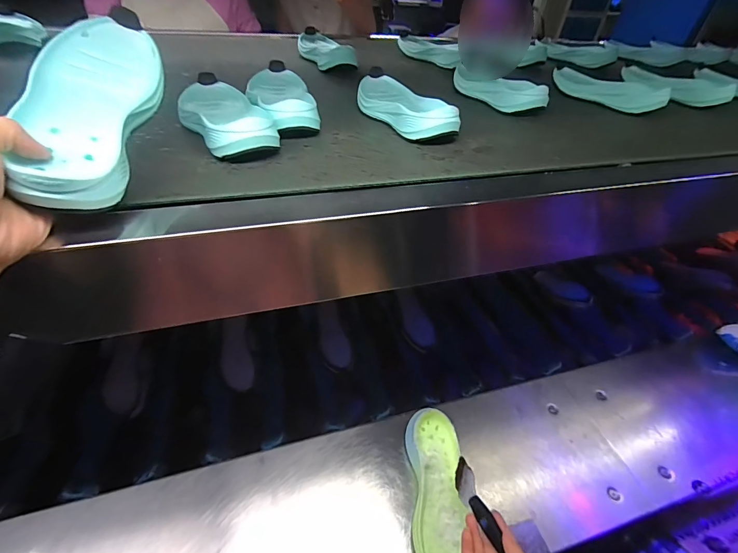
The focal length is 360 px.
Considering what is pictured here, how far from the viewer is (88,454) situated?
59.5 cm

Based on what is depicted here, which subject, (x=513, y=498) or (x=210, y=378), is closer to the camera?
(x=513, y=498)

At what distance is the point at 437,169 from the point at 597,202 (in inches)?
24.23

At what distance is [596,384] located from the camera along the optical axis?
69.8 centimetres

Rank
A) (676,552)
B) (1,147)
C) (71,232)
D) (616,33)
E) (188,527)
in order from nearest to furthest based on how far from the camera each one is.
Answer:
(1,147) → (71,232) → (188,527) → (676,552) → (616,33)

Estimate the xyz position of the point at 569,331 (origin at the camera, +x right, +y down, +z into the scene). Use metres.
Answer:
(0.481, 0.131, 0.874)

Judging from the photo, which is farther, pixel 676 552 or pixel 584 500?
pixel 676 552

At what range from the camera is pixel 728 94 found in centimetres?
63.0

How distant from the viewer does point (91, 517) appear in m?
0.494

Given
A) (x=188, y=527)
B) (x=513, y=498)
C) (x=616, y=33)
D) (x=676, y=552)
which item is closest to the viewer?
(x=188, y=527)

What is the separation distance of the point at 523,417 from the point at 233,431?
1.665 ft

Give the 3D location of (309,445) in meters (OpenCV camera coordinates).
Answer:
(-0.095, 0.268, 0.578)

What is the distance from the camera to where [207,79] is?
467mm

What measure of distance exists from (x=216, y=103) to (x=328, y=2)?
120.2cm

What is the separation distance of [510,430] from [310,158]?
55.1 cm

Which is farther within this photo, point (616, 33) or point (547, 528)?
point (616, 33)

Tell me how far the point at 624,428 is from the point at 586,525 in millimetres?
205

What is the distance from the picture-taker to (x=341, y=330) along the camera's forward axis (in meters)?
0.763

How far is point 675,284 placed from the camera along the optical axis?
3.299 ft

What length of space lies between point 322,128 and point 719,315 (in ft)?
3.781

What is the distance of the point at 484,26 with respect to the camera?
1160 millimetres

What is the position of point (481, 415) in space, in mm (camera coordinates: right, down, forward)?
(198, 244, 639)

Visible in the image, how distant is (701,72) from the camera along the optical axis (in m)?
0.774
